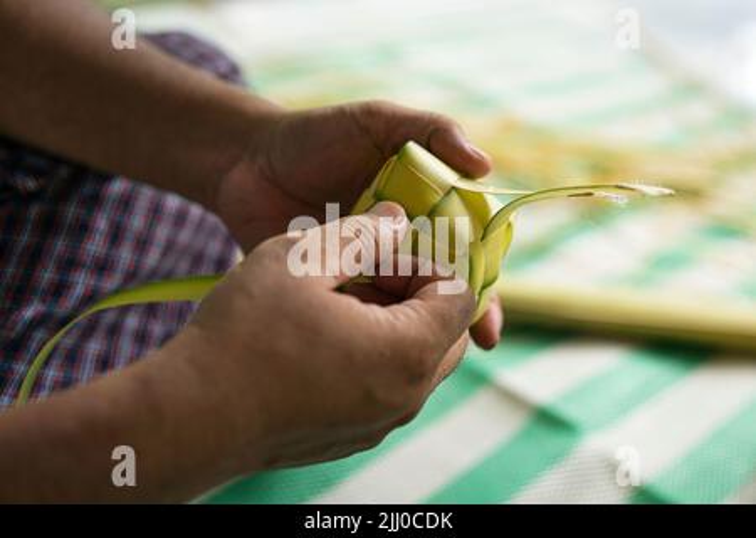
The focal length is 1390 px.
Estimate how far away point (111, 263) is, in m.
0.767
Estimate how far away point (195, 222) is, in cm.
81.7
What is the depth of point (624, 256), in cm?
93.1
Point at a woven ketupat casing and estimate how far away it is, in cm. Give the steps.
Position in the image: (449, 202)
Edge pixels: (388, 160), (499, 266)
Apparent size = sqrt((499 - 388)**2 + (266 - 160)**2) = 153 px
Actual size ~ 7.0 cm
Depth = focal length * actual size / apparent size = 1390 * 7.0 / 153 = 63.6 cm
